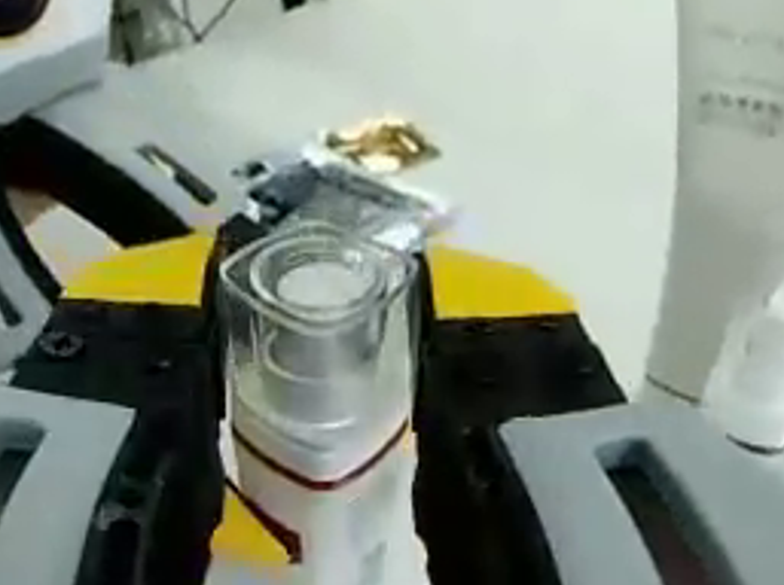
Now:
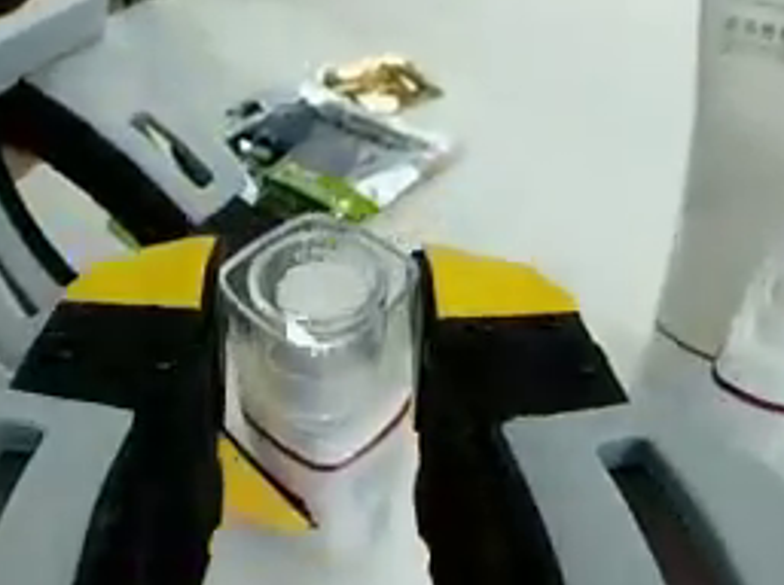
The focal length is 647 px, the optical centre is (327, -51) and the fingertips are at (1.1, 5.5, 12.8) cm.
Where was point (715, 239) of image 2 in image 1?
[693, 298]
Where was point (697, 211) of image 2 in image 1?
[678, 268]
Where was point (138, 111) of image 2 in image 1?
[142, 142]
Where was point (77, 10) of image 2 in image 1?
[80, 49]
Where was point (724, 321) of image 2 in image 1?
[703, 371]
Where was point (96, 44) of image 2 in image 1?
[97, 87]
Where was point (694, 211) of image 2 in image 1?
[676, 266]
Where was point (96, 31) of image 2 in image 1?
[97, 76]
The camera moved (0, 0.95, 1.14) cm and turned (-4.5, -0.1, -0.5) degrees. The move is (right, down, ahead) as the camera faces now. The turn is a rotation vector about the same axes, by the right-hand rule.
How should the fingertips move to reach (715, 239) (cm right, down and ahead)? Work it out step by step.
Same point in image 1: (693, 298)
Lens distortion: too large to triangulate
Estimated depth ≈ 14.1 cm
Right of the camera ≈ 10.6 cm
Down from the camera ≈ 8.0 cm
Offset = (right, down, depth) - fingertips = (10.6, 8.0, 14.1) - (1.1, 5.5, 12.8) = (9.5, 2.5, 1.3) cm
Is that point where the fingertips would close? no
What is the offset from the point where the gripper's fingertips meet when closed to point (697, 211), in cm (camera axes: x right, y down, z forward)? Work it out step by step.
Same point in image 1: (678, 268)
Lens distortion: too large to triangulate
Estimated depth ≈ 14.7 cm
Right of the camera ≈ 10.2 cm
Down from the camera ≈ 7.3 cm
Offset = (right, down, depth) - fingertips = (10.2, 7.3, 14.7) - (1.1, 5.5, 12.8) = (9.1, 1.8, 1.9) cm
Is that point where the fingertips would close? no
